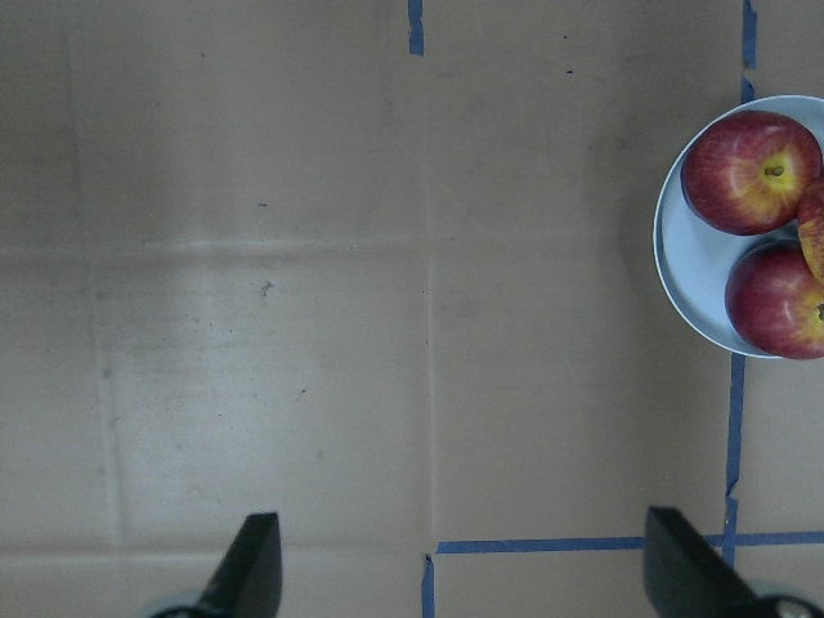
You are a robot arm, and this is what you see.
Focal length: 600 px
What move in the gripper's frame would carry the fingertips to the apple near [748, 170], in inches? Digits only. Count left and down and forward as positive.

(-7.4, -4.8, 8.3)

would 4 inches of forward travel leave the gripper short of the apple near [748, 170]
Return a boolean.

true

